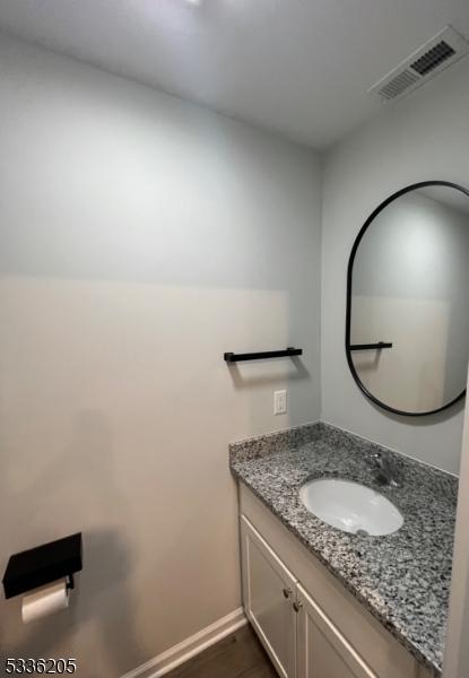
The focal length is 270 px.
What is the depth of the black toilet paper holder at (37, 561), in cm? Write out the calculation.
Edges: (2, 580), (82, 552)
Actual size ≈ 28.4 cm
Size in the image = √((82 - 2)² + (580 - 552)²) = 85 px
Depth = focal length · actual size / size in the image = 270 · 28.4 / 85 = 90.2 cm
